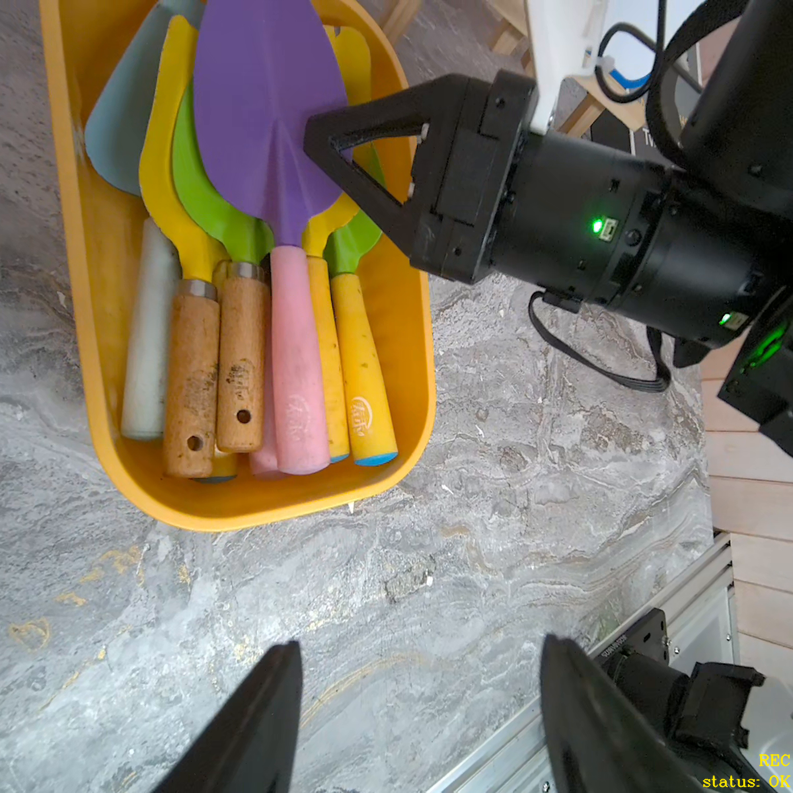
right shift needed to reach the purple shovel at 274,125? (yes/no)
no

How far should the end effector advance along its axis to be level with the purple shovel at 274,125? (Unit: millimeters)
173

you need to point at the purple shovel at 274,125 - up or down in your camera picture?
up

